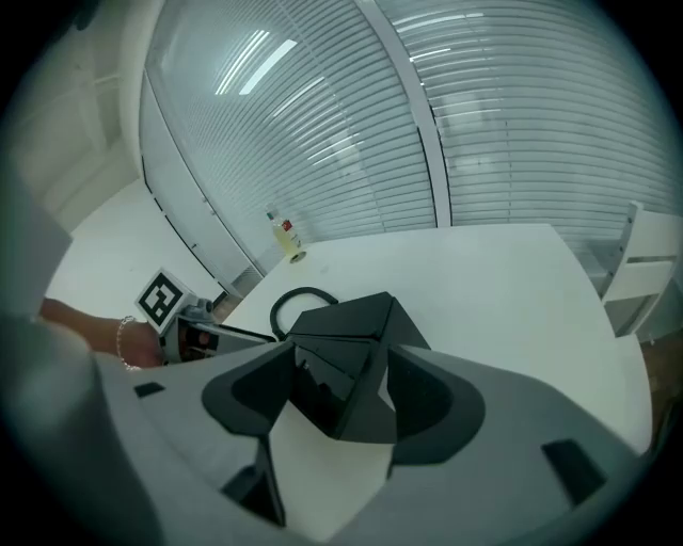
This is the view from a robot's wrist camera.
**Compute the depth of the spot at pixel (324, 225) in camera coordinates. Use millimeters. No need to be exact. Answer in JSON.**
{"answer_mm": 561}

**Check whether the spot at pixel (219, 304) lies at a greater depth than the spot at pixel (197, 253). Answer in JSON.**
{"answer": true}

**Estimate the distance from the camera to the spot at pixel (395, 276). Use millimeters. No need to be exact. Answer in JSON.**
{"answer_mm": 298}

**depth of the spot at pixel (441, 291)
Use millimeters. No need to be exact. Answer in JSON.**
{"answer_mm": 231}

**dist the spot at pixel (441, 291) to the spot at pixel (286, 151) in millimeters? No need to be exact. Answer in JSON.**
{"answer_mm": 547}

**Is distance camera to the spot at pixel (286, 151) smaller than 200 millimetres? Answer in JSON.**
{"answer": false}

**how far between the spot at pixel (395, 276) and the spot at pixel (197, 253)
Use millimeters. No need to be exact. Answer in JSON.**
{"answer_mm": 2653}

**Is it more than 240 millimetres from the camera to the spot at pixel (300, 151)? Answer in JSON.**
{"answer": true}

